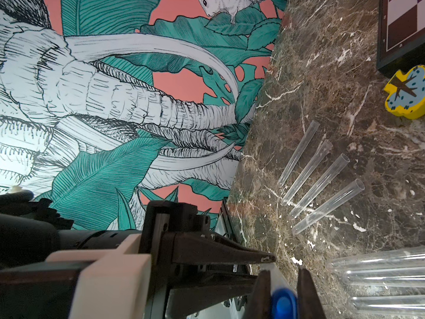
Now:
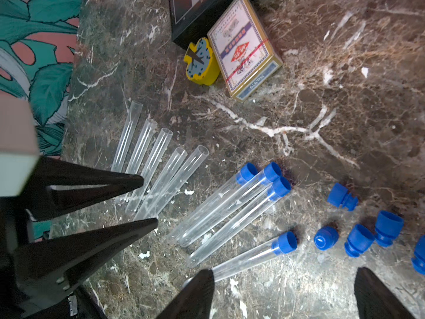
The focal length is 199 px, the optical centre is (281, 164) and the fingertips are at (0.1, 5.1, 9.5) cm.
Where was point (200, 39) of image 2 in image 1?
[415, 67]
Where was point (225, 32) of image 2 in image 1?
out of view
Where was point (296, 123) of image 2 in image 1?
out of view
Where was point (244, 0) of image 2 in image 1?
out of view
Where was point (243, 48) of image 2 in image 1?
out of view
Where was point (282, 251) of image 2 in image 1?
out of view
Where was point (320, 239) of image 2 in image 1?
out of view
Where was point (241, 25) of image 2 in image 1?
out of view
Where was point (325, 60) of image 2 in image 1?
out of view
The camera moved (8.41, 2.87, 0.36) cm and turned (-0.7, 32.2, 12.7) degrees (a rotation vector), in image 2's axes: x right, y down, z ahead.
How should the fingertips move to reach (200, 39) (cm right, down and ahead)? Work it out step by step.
Match in image 1: (415, 67)
Lens distortion: small
Corrected for the turn = (415, 67) rotated by (0.7, -32.2, -12.7) degrees = (268, 67)
Disparity in x = 268 − 200 = 68 px
Pixels from centre = 268 − 281 = -13 px
Depth = (focal length × move right − pixels from centre × move ahead) ÷ disparity = (199 × 8.41 − (-13) × 0.36) ÷ 68 = (1673.59 − (-4.68)) ÷ 68 = 1678.27 ÷ 68 = 24.7 cm
Right of the camera ≈ -10.0 cm
Down from the camera ≈ -14.6 cm
Offset = (right, down, depth) − fingertips = (-10.0, -14.6, 24.7) − (0.1, 5.1, 9.5) = (-10.1, -19.7, 15.2) cm
Is that point where the fingertips would close? no
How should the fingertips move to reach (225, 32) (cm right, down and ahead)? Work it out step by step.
Match in image 1: out of view, so can't triangulate
Depth ≈ 21.5 cm
Right of the camera ≈ -6.0 cm
Down from the camera ≈ -13.3 cm
Offset = (right, down, depth) − fingertips = (-6.0, -13.3, 21.5) − (0.1, 5.1, 9.5) = (-6.1, -18.4, 12.0) cm
Is that point where the fingertips would close? no
